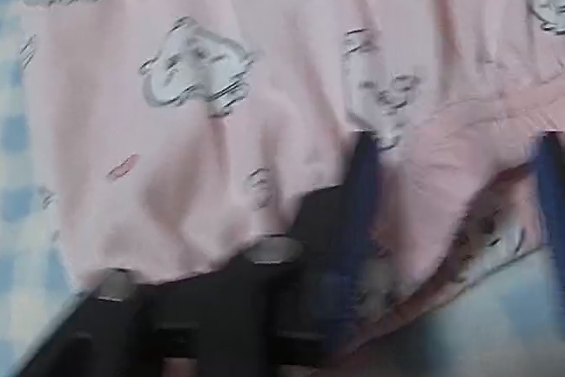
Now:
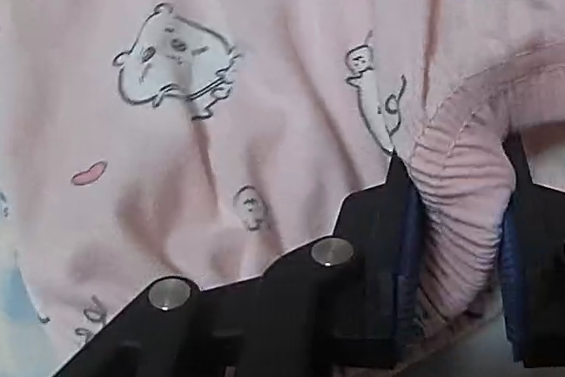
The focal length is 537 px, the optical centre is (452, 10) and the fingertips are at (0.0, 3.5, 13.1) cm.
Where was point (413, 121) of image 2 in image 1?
[402, 119]
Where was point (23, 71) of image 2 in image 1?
[61, 79]
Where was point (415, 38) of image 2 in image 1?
[408, 45]
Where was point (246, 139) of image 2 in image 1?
[260, 131]
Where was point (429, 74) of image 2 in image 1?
[418, 78]
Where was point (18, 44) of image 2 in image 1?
[56, 55]
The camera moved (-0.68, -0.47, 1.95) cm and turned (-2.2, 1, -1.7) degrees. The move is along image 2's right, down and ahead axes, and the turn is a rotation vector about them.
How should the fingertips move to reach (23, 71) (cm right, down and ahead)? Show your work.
In image 1: (61, 79)
Lens distortion: too large to triangulate
Depth by eye ≈ 12.1 cm
Right of the camera ≈ -12.7 cm
Down from the camera ≈ 1.8 cm
Offset = (right, down, depth) - fingertips = (-12.7, 1.8, 12.1) - (0.0, 3.5, 13.1) = (-12.7, -1.7, -1.0) cm
Between the fingers? no
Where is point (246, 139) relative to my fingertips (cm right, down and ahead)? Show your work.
In image 1: (260, 131)
Lens distortion: large, but it has little effect on this depth
With the camera's turn undone = (260, 131) rotated by (2.2, -1, 1.7) degrees = (248, 104)
Disparity in y = 104 - 139 = -35 px
Pixels from centre = 104 - 10 = 94 px
Depth = (focal length × move down - pixels from centre × move ahead) / disparity = (537 × (-0.47) - 94 × 1.95) / (-35) = (-252.39 - 183.3) / (-35) = -435.69 / (-35) = 12.4 cm
Right of the camera ≈ -5.1 cm
Down from the camera ≈ 3.2 cm
Offset = (right, down, depth) - fingertips = (-5.1, 3.2, 12.4) - (0.0, 3.5, 13.1) = (-5.1, -0.3, -0.7) cm
Between the fingers? no
